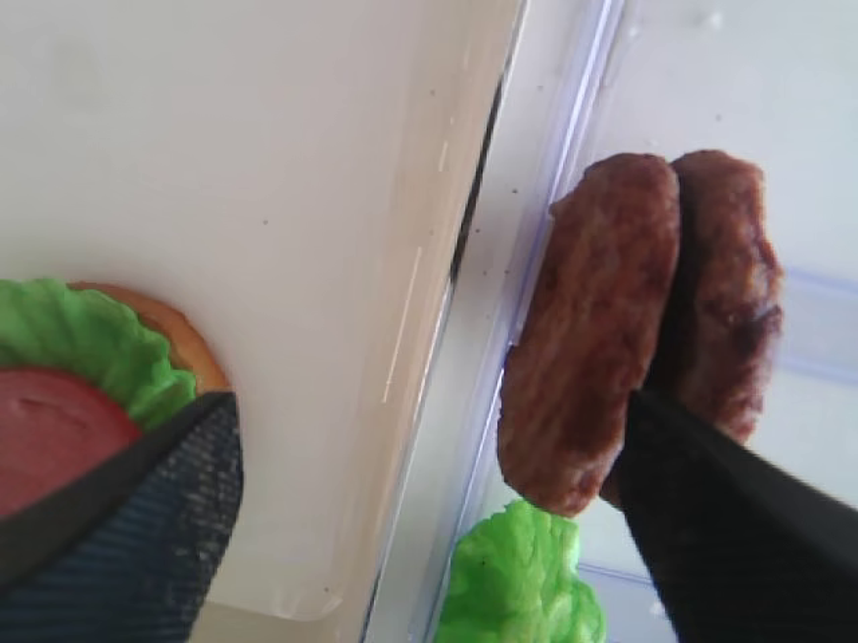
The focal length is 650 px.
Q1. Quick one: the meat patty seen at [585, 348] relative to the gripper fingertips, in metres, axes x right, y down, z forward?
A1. (0.031, -0.015, 0.009)

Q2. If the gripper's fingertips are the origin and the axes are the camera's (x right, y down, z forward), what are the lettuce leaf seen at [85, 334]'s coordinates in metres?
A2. (-0.109, -0.014, 0.085)

